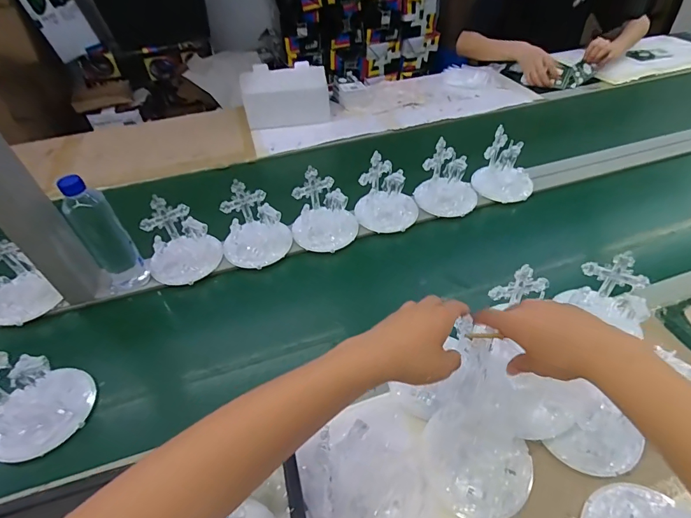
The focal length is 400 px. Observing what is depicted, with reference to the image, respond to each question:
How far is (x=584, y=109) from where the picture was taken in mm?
1238

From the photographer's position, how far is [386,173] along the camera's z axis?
820 millimetres

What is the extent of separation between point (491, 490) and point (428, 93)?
1122 mm

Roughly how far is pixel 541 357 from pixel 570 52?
1.470 m

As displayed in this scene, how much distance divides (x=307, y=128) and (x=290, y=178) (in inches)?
7.06

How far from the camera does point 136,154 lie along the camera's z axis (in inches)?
44.87

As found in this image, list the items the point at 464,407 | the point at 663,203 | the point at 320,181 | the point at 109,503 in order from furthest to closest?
the point at 663,203 > the point at 320,181 > the point at 464,407 > the point at 109,503

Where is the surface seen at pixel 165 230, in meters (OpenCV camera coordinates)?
(-0.330, -0.053, 0.758)

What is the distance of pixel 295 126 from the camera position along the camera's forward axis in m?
1.171

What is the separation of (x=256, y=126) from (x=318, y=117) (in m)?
0.181

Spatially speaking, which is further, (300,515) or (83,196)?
(83,196)

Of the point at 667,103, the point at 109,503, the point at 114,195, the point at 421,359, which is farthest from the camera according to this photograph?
the point at 667,103

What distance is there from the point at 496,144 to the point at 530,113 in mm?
466

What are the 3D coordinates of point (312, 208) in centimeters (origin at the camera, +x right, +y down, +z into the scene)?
(-6.4, -10.1, 79.8)

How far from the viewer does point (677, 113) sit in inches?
52.97

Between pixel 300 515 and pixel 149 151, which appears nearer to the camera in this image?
pixel 300 515

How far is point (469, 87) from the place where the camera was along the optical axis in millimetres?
1263

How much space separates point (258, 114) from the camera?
1.133 metres

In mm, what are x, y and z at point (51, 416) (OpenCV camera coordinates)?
(-397, 214, 565)

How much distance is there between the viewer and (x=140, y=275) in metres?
0.750

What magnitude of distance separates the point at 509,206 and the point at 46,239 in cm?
86.7

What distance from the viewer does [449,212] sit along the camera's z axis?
81.4 cm

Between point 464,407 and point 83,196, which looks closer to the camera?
point 464,407
